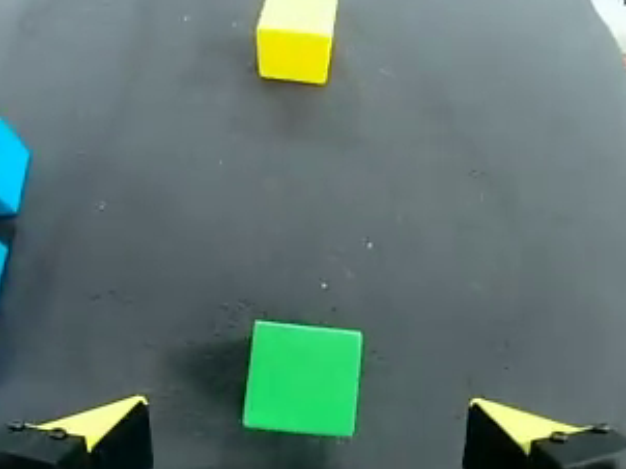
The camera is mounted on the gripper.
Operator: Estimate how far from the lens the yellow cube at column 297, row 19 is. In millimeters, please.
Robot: About 159 mm from the camera.
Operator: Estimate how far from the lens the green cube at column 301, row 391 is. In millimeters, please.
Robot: About 114 mm from the camera.
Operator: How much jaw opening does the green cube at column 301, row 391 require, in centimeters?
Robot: My estimate is 2.9 cm.
